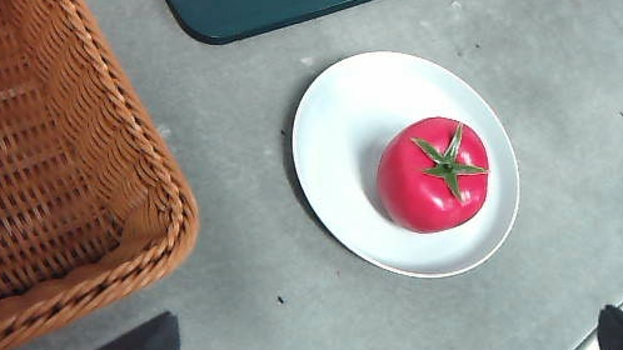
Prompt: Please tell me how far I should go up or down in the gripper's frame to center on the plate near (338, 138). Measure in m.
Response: down by 0.04 m

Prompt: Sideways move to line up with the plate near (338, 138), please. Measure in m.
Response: left by 0.04 m

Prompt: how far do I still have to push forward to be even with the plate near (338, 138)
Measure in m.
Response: 0.31 m

